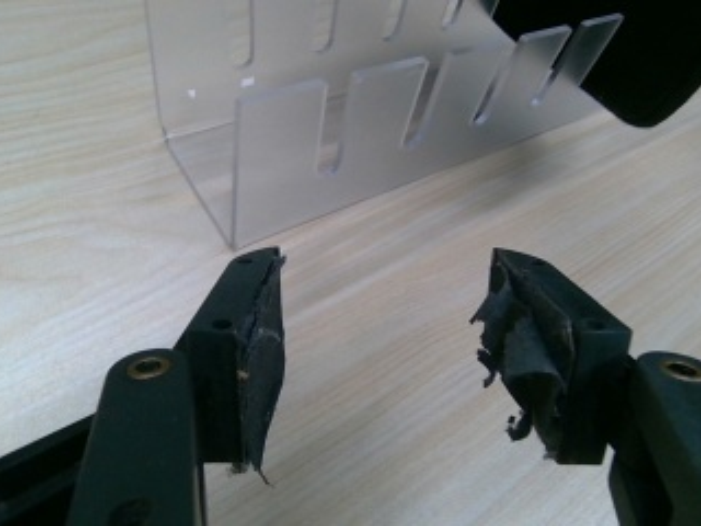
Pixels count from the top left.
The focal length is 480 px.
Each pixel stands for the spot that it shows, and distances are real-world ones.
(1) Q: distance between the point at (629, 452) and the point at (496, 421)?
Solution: 8.9 centimeters
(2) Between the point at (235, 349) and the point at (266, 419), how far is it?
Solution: 2.2 centimeters
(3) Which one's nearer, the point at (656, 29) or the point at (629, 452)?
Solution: The point at (629, 452)
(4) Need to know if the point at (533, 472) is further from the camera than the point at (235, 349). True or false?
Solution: True
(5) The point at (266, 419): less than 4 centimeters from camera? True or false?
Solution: False
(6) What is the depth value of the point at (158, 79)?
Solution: 18.2 centimeters
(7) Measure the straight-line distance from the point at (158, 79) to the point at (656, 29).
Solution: 19.9 centimeters
